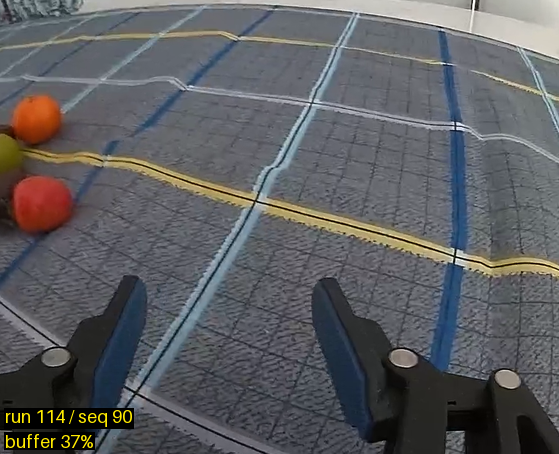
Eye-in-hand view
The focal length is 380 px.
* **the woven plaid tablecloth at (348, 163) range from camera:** 21.6 centimetres
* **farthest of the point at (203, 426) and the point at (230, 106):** the point at (230, 106)
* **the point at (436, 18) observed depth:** 40.1 centimetres
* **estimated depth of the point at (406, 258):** 17.2 centimetres
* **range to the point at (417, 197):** 19.7 centimetres
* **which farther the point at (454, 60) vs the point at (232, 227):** the point at (454, 60)
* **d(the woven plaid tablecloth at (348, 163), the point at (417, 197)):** 4.6 centimetres
